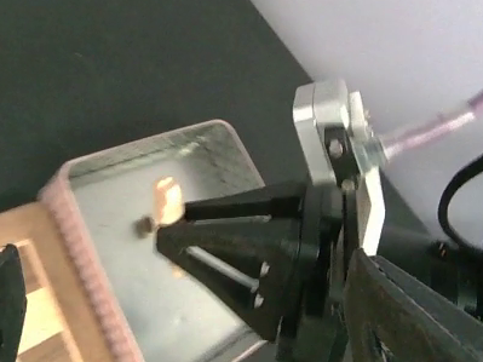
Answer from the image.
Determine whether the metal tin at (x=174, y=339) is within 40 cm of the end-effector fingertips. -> yes
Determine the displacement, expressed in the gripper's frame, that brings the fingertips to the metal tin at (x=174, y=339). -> left: 1.0 cm, down: 23.3 cm and forward: 17.6 cm
